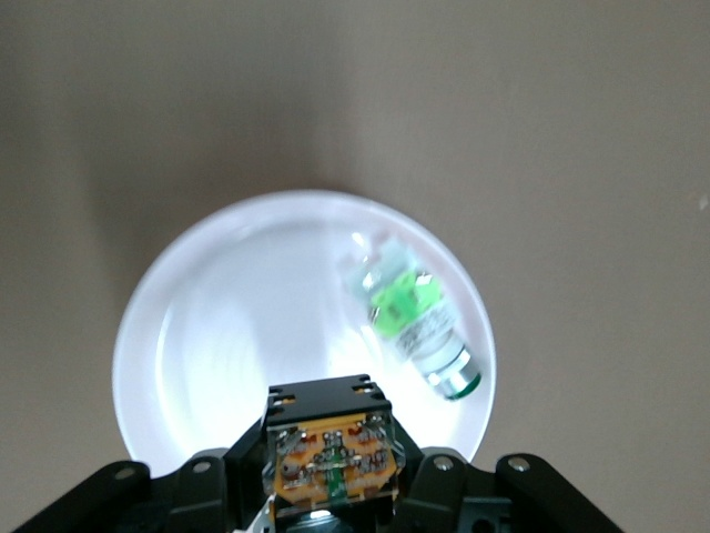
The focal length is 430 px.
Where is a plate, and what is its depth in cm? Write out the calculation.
Pixel: (242, 310)
Opposite edges: (118, 338), (488, 319)
Size in pixels = √((488 - 118)² + (338 - 319)²) = 370 px
True size ≈ 17.7 cm
Distance = focal length · true size / size in pixels = 430 · 17.7 / 370 = 20.6 cm
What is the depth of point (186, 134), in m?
0.200
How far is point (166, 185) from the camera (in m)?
0.202
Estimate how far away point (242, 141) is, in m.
0.203
